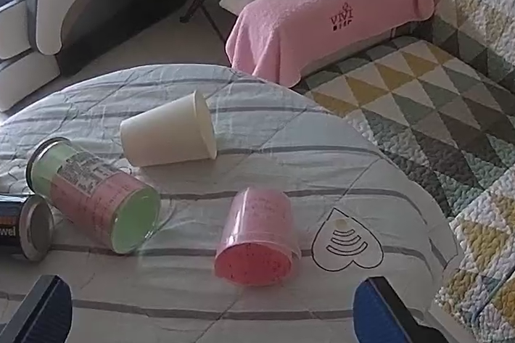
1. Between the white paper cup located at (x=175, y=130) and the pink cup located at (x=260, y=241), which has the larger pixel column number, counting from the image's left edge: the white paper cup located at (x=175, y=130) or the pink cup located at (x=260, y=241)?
the pink cup
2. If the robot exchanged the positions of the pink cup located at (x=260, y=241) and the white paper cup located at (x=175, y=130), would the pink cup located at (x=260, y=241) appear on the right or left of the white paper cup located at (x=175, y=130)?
left
